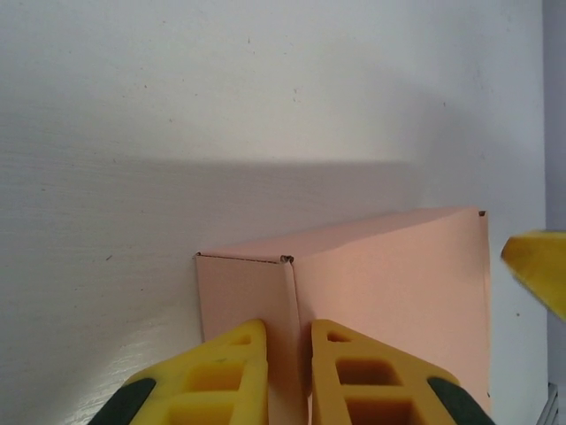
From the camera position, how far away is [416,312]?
12.4 centimetres

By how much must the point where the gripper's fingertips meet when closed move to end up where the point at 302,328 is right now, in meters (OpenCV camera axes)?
(0.003, -0.008, -0.012)

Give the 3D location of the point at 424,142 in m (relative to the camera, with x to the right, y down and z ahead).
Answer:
(0.097, -0.047, 0.231)

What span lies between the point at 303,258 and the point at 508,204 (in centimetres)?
39.9

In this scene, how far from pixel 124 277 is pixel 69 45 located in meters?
0.060

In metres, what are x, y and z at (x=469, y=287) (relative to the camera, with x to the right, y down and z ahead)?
(0.088, 0.035, 0.161)

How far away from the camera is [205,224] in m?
0.111

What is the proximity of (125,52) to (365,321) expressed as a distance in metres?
0.101

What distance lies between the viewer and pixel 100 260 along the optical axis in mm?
89

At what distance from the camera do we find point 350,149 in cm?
16.9

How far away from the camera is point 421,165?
0.226 meters

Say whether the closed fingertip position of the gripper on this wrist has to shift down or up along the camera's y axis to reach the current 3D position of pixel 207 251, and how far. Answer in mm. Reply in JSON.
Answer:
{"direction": "up", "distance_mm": 22}

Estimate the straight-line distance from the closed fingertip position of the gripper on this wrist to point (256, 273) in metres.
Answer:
0.023

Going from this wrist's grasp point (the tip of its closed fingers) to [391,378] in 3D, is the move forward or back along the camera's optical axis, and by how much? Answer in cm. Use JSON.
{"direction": "back", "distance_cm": 2.5}

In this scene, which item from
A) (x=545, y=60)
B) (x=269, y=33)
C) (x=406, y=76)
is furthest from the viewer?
(x=545, y=60)

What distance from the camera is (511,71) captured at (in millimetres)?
411

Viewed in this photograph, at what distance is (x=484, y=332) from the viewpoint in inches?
7.11

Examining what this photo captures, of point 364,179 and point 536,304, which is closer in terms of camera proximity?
point 364,179

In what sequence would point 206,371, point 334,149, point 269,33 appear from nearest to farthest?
1. point 206,371
2. point 269,33
3. point 334,149

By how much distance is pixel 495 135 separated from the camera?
358 mm

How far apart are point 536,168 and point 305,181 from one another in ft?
1.728

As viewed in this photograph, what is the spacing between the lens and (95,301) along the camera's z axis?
88 mm

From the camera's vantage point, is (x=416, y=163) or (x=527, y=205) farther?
(x=527, y=205)

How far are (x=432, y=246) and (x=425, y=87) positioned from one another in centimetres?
14.5

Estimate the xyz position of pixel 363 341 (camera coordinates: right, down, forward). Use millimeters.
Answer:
(19, 29, 77)

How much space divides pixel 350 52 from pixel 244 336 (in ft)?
0.478

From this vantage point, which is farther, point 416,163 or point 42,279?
point 416,163
